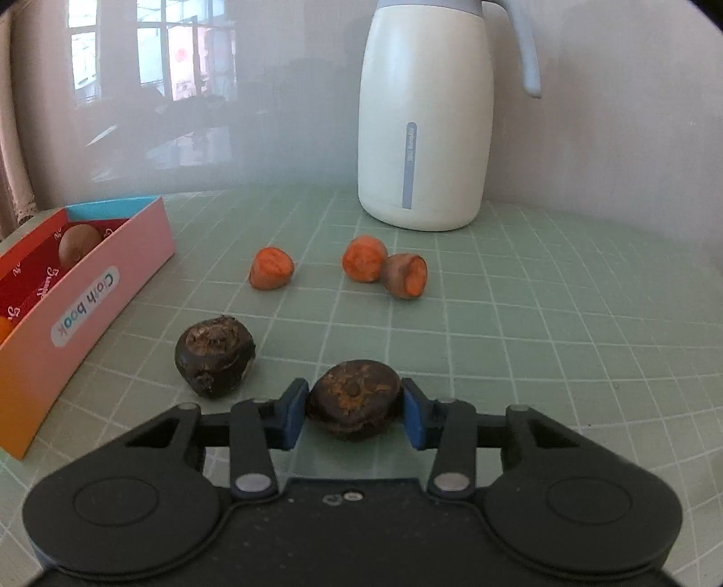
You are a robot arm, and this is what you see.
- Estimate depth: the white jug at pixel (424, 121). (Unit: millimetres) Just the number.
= 237
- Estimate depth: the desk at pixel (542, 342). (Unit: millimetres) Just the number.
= 192
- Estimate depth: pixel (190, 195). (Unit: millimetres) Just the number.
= 394
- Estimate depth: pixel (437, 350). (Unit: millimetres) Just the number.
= 190
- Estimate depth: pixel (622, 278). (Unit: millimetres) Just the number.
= 250
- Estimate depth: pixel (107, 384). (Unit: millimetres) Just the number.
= 162
